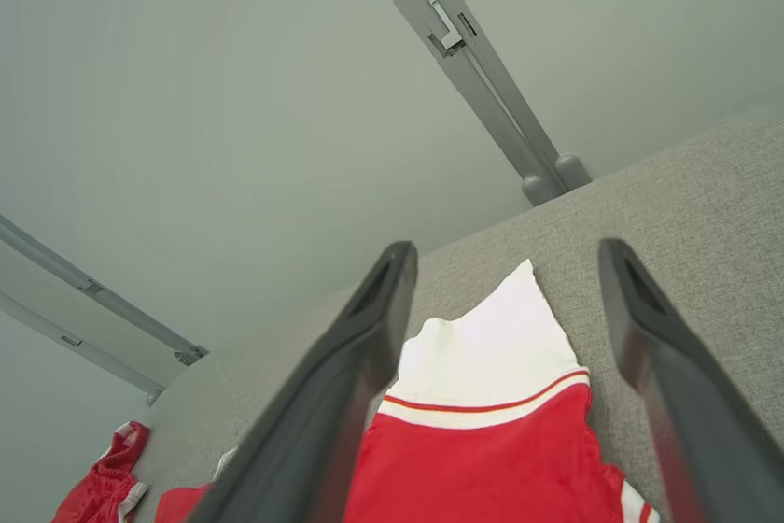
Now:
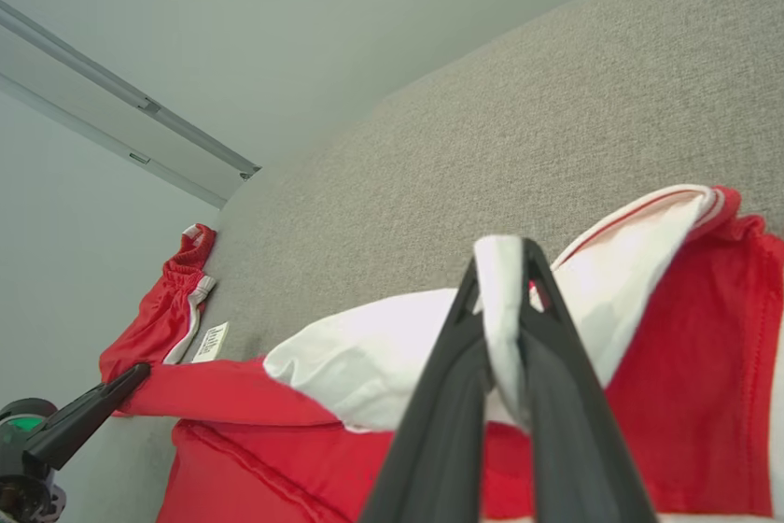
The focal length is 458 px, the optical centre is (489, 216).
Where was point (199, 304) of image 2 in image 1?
[127, 514]
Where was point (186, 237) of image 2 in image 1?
[117, 436]
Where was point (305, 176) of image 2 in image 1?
[252, 375]
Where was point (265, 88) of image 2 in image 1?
[215, 272]
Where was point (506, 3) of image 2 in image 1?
[443, 206]
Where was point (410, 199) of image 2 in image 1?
hidden
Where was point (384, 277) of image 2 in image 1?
hidden
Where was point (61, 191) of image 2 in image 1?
out of view
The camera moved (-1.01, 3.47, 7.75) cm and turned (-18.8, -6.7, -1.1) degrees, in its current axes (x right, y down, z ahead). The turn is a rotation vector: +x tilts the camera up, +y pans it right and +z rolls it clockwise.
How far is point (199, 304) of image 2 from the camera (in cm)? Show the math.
Same point in image 1: (127, 514)
Lens distortion: too large to triangulate
Depth by eye ~ 42.6 cm
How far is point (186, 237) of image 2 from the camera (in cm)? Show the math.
Same point in image 1: (117, 436)
Lens distortion: too large to triangulate
Depth by eye ~ 52.5 cm
